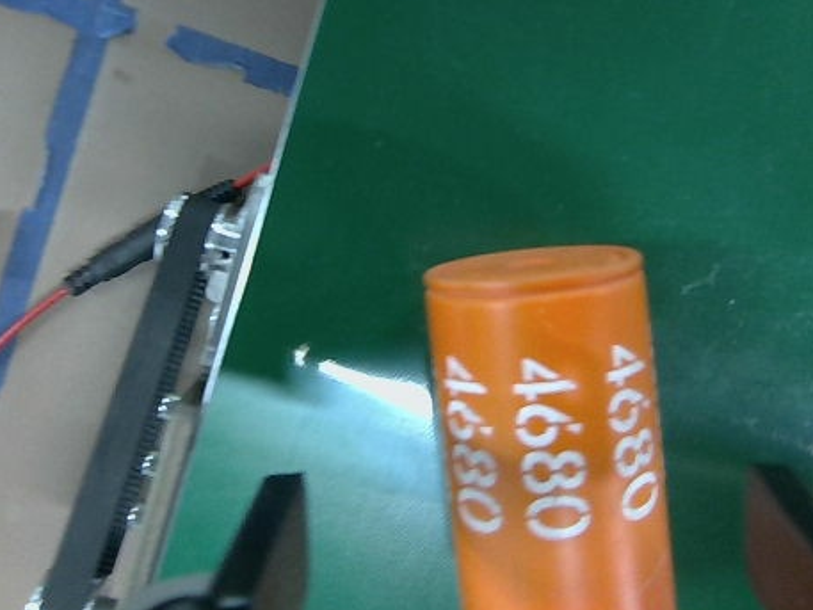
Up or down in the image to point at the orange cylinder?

up

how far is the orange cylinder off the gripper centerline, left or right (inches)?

right 0.2 inches

